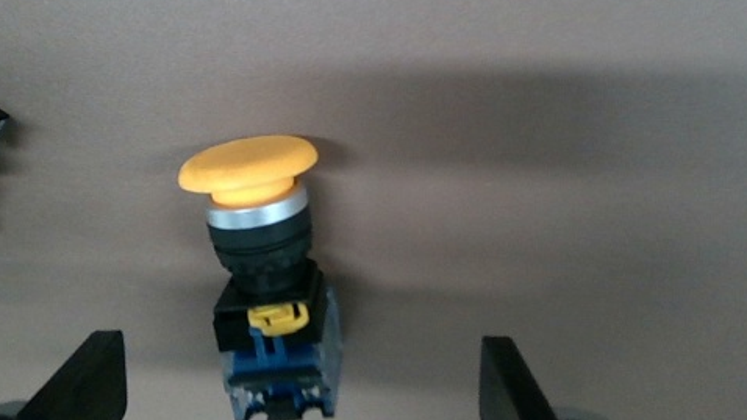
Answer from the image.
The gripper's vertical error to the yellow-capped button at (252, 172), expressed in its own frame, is 1.9 inches up.
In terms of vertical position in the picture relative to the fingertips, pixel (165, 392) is further down.
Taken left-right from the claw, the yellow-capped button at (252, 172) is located 0.6 inches left.
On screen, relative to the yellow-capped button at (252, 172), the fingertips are lower.
